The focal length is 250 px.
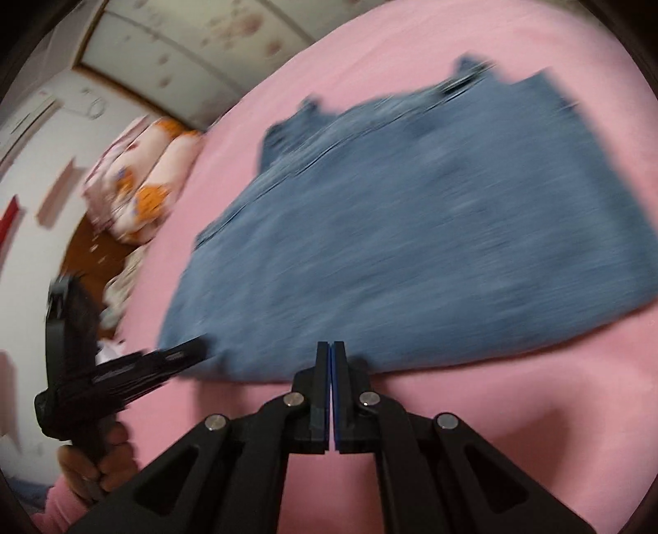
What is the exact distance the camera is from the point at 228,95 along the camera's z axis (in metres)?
1.569

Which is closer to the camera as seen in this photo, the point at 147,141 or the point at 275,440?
the point at 275,440

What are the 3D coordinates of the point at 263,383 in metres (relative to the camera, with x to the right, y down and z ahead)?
(-0.051, 0.077, 0.178)

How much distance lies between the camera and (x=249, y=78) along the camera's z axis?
144.6 cm

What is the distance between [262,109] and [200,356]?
694 mm

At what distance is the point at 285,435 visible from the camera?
0.067 m

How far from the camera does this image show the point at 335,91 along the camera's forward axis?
12.35 inches

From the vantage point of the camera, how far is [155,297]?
527mm

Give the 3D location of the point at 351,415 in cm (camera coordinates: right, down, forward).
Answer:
(0.7, 4.5, 7.6)

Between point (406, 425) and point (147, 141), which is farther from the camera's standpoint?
point (147, 141)

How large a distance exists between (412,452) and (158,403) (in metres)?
0.439

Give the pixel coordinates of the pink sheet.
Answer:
(493, 410)

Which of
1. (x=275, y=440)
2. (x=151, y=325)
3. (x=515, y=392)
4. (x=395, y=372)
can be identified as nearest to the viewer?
(x=275, y=440)

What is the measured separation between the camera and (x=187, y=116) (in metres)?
1.690

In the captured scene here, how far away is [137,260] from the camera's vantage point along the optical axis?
1014 mm

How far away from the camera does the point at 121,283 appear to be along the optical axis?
0.973 metres

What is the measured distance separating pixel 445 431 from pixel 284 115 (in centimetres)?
52.9

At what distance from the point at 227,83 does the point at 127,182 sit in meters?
1.297
